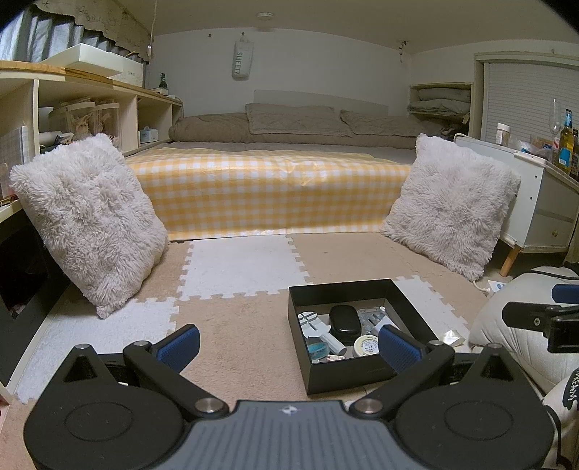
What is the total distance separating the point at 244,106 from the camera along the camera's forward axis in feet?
6.044

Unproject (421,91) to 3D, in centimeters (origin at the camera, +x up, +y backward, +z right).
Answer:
(153.8, -182.7, 118.4)

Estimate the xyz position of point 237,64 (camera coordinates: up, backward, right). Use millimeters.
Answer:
(1498, -1601, -384)

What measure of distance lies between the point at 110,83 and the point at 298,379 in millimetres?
1012

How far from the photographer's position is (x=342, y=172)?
29.35 inches

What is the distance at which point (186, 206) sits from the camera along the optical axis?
0.719 m

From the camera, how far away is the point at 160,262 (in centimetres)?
65.8

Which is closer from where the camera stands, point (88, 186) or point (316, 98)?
point (88, 186)

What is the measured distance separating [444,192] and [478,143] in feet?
0.919

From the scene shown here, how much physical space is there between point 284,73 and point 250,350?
2.122m

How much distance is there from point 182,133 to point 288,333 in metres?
1.612

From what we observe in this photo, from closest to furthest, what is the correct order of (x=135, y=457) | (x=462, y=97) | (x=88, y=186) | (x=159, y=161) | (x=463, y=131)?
1. (x=135, y=457)
2. (x=88, y=186)
3. (x=159, y=161)
4. (x=462, y=97)
5. (x=463, y=131)

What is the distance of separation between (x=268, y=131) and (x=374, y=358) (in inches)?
65.88

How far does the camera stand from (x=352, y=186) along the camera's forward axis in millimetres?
767

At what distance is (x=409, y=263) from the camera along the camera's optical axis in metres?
0.694

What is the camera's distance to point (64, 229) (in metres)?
0.365

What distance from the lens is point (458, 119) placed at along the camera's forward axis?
1.528 metres

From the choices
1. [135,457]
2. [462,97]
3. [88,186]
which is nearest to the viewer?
[135,457]

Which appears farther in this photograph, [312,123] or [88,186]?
[312,123]

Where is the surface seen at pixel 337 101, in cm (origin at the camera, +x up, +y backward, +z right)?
(136.1, -194.3, 40.7)

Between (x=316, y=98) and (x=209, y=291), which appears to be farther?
(x=316, y=98)

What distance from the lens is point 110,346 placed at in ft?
1.271

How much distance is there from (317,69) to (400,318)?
213.5cm
